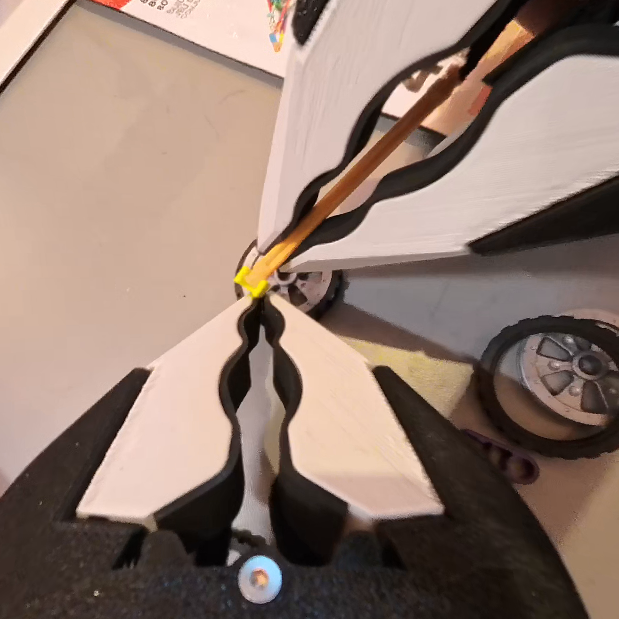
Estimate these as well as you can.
nearest pick (the spot at pixel 134,416, the spot at pixel 130,178)	the spot at pixel 134,416
camera depth of the spot at pixel 1,520	54 mm
depth reading for the spot at pixel 332,362	98 mm
the spot at pixel 513,427 camera depth	133 mm
